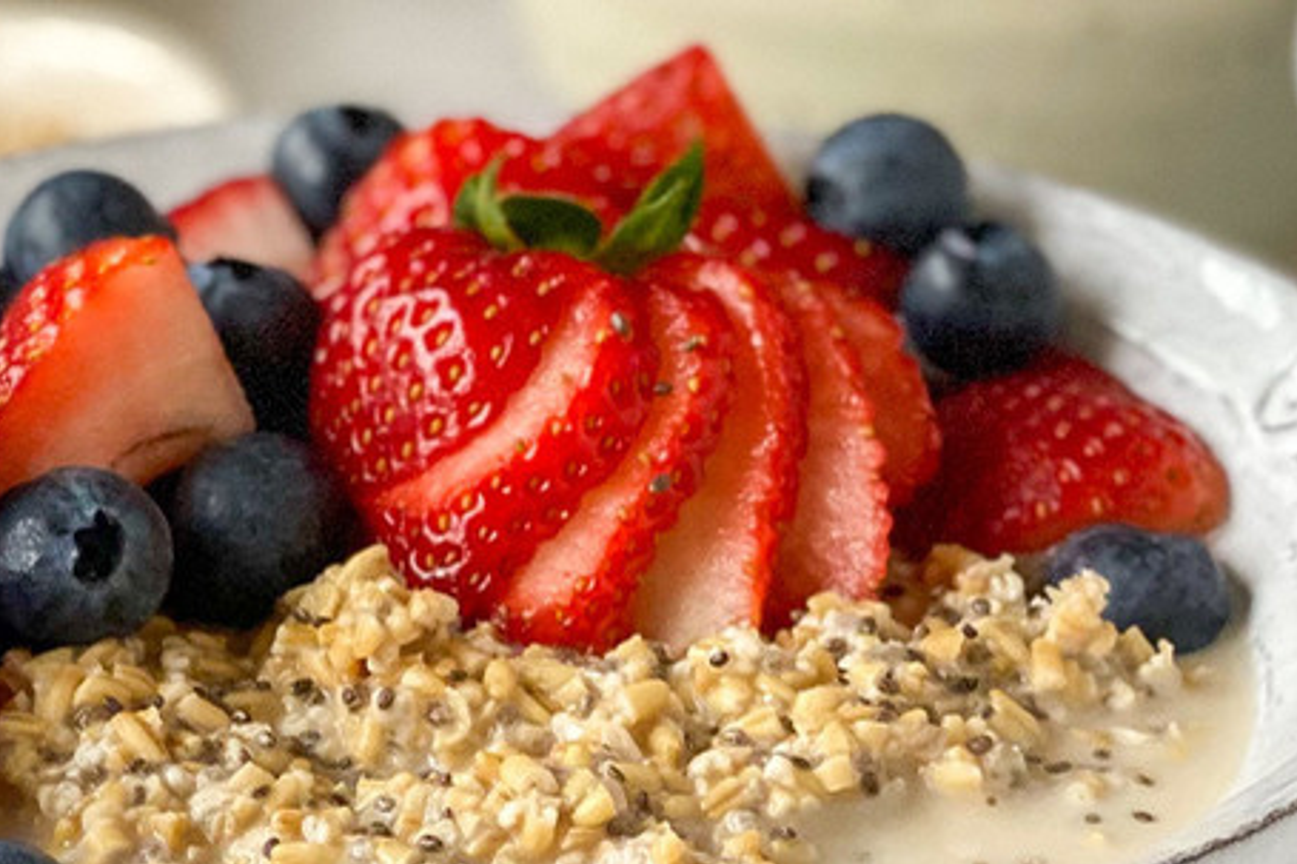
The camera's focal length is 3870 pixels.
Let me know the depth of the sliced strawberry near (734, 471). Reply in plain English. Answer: From where the picture was taken, the sliced strawberry near (734, 471) is about 34.6 centimetres away.
